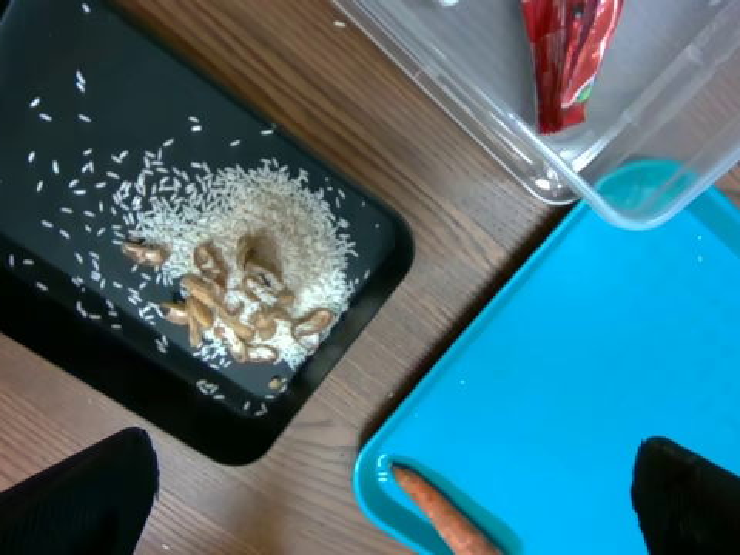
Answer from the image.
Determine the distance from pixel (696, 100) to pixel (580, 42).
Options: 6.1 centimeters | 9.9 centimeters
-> 9.9 centimeters
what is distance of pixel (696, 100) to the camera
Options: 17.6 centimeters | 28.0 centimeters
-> 28.0 centimeters
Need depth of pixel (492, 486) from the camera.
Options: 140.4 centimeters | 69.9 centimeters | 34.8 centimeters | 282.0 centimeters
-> 34.8 centimeters
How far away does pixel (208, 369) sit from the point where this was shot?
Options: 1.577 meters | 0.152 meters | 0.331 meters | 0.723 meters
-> 0.331 meters
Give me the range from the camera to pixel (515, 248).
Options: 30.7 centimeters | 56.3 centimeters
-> 30.7 centimeters
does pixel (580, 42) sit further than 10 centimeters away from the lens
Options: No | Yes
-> Yes
